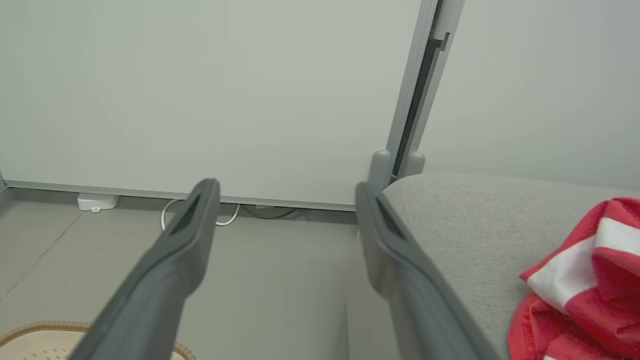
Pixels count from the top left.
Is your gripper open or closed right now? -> My gripper is open.
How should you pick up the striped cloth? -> Pinch a loose fold and lift gently.
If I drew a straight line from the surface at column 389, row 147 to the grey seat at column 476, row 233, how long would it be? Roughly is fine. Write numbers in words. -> Forty-two centimetres
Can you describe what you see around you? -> I see a grey cushioned surface on the right with a red and white cloth lying on it, next to a grey floor. A large pale panel with a metal frame stands at the back, with a white cable and a small white box near its base. Part of a beige, basket-like object with a patterned rim shows at the bottom left.
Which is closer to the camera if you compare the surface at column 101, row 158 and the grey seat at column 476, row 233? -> The grey seat at column 476, row 233
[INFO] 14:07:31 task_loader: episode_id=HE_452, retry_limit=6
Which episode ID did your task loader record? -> The recorded episode ID is HE_452.
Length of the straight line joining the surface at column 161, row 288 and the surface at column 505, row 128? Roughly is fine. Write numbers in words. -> Eighty-four centimetres
